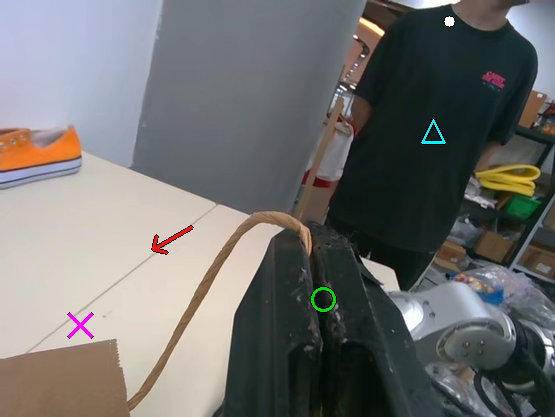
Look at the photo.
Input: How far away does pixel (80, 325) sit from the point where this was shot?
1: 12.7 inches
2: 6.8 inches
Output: 1
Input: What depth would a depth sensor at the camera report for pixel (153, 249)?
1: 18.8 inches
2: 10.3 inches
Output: 1
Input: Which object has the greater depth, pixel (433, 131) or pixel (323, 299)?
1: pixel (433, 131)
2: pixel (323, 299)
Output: 1
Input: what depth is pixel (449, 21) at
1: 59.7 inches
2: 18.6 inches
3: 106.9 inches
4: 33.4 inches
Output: 4
